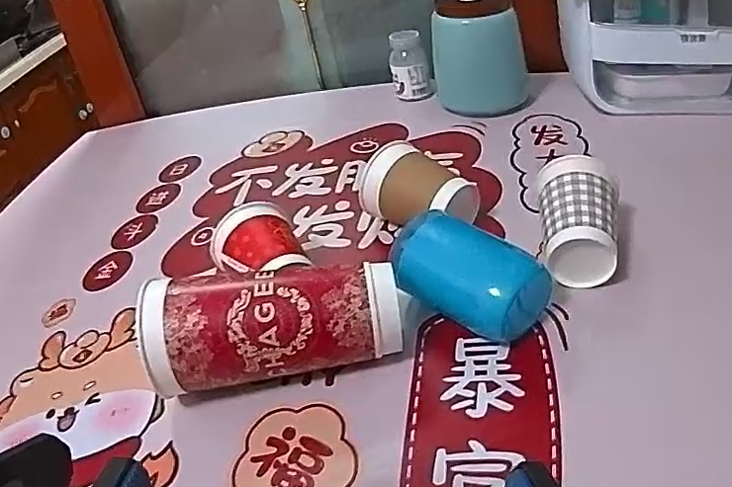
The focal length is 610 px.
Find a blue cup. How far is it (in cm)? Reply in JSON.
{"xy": [461, 272], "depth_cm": 40.6}
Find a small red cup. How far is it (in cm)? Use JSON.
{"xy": [252, 241], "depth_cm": 47.6}
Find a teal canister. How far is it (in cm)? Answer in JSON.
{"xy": [478, 58], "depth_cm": 63.5}
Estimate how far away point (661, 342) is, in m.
0.383
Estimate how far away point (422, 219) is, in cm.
43.7
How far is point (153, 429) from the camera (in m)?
0.429
